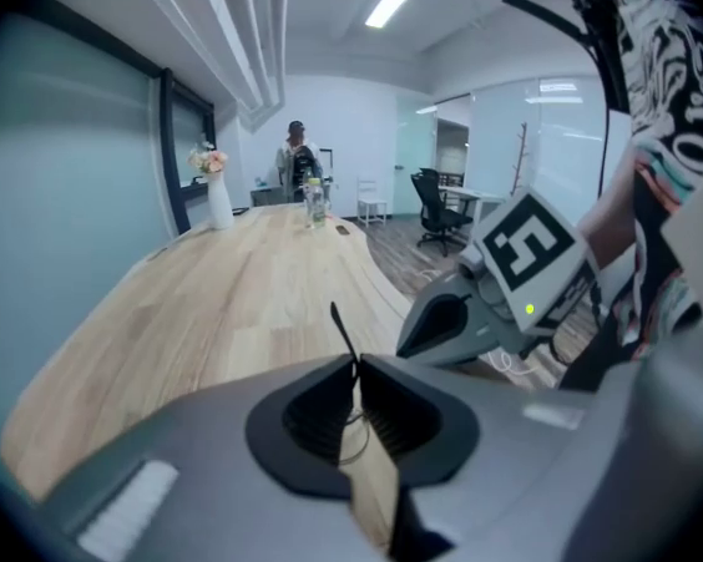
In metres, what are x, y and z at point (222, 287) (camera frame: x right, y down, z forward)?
(-0.266, 0.016, 0.347)

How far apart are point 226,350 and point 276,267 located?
238 millimetres

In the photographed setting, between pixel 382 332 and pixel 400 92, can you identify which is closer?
pixel 382 332

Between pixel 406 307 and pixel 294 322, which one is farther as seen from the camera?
pixel 406 307

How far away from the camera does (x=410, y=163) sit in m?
3.27

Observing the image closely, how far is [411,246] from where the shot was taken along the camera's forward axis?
2.59 m

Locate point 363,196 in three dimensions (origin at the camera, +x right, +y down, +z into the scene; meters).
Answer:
(0.226, -1.620, 3.375)

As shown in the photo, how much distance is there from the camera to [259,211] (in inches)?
40.06

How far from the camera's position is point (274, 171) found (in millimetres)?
2723

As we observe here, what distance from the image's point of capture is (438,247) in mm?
2570

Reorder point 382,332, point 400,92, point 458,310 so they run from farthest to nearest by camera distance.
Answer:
point 400,92 > point 382,332 > point 458,310

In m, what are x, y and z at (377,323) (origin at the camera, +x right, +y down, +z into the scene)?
(0.037, 0.063, 0.274)

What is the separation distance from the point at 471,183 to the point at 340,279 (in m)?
3.24

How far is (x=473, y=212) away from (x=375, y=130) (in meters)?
2.26

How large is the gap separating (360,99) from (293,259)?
369.4 centimetres

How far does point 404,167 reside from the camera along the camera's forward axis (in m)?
3.29

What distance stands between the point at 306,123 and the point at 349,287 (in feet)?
11.21

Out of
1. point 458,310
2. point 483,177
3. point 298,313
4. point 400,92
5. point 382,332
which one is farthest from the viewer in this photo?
point 400,92

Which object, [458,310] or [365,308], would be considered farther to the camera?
[365,308]

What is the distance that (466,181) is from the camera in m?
2.55

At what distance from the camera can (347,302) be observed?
1.044 feet

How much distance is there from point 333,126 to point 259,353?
3600 millimetres

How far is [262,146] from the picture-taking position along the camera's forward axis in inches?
96.88
